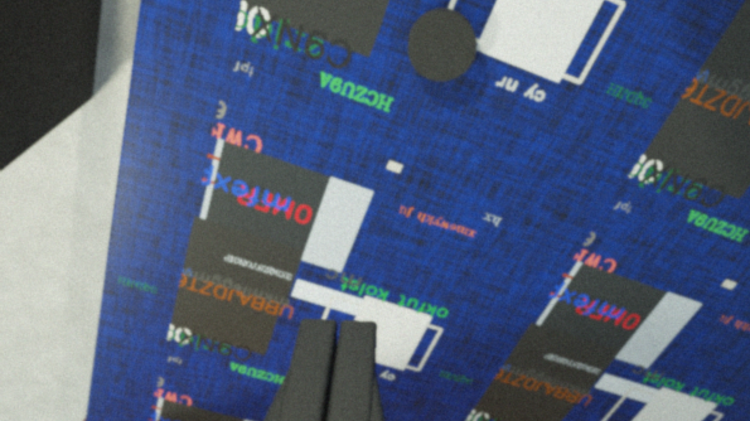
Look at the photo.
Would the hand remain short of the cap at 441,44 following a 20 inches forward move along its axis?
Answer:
no
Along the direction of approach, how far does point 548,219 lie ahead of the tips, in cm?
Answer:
31.3 centimeters
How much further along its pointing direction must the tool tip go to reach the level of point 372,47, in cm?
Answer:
30.6 centimeters
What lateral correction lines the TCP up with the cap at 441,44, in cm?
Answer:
right by 4.1 centimeters
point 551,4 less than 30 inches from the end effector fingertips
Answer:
yes
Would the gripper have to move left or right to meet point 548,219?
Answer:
right
